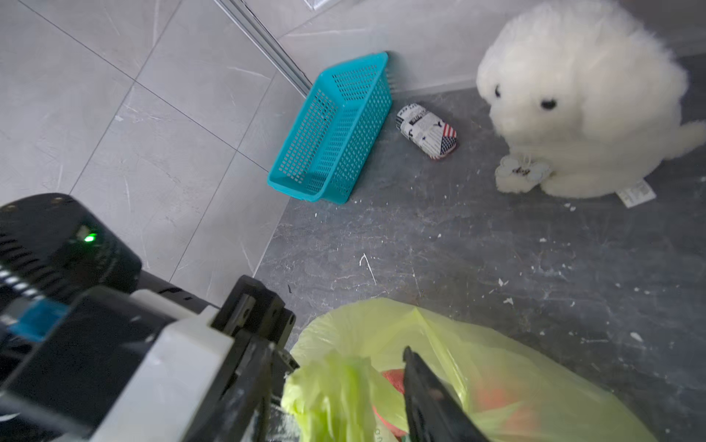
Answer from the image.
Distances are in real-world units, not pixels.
measured distance point (49,167) to point (161,67): 29 centimetres
point (229,150) depth: 70 centimetres
depth at point (161,67): 57 centimetres
measured depth of point (49,167): 48 centimetres
